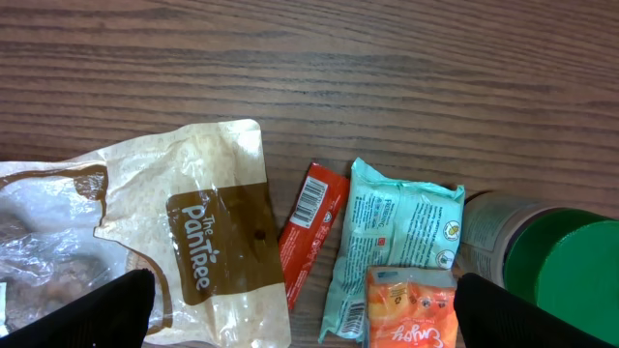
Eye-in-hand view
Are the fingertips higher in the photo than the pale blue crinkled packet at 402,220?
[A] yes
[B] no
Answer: B
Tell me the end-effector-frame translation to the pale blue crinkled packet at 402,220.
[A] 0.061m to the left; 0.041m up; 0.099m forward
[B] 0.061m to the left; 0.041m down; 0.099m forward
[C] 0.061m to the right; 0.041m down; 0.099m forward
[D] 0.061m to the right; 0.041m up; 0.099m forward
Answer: C
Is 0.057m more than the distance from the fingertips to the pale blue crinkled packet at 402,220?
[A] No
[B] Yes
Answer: A
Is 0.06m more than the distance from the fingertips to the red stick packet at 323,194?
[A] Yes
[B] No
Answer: B
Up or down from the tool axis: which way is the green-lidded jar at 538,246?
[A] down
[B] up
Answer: A
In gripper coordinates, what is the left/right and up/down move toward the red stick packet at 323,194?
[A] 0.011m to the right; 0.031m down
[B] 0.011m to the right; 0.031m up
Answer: A
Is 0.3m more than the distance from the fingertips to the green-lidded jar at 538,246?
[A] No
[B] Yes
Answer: B
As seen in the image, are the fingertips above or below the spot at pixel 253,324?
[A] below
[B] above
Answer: B
